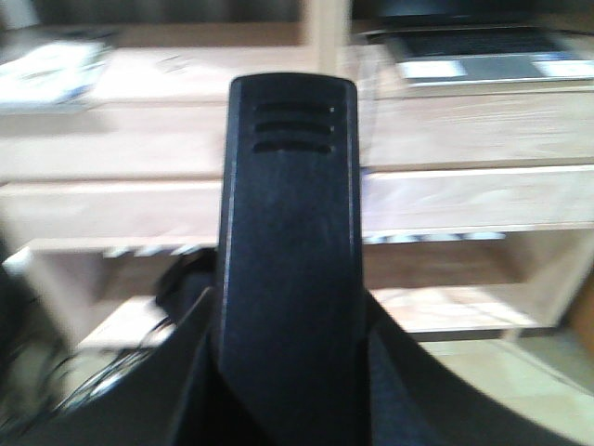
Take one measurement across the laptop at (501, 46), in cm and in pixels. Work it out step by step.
Actual size ~ 30.2 cm
Edges: (387, 46), (569, 46)
Size in the image = 569 - 387 = 182 px
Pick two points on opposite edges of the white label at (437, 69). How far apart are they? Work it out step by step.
Actual size ~ 9.6 cm
Edges: (401, 69), (463, 69)
Size in the image = 463 - 401 = 62 px
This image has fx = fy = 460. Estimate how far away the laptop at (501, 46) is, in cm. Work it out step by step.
Distance = focal length * actual size / size in the image = 460 * 30.2 / 182 = 76.3 cm
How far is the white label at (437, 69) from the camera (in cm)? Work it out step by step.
Distance = focal length * actual size / size in the image = 460 * 9.6 / 62 = 71.2 cm
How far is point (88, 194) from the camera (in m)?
0.797
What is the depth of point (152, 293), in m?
1.201
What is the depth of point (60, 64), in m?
0.736
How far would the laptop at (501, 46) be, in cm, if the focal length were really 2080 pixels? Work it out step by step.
Distance = focal length * actual size / size in the image = 2080 * 30.2 / 182 = 345.1 cm
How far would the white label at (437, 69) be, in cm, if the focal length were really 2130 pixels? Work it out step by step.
Distance = focal length * actual size / size in the image = 2130 * 9.6 / 62 = 329.8 cm
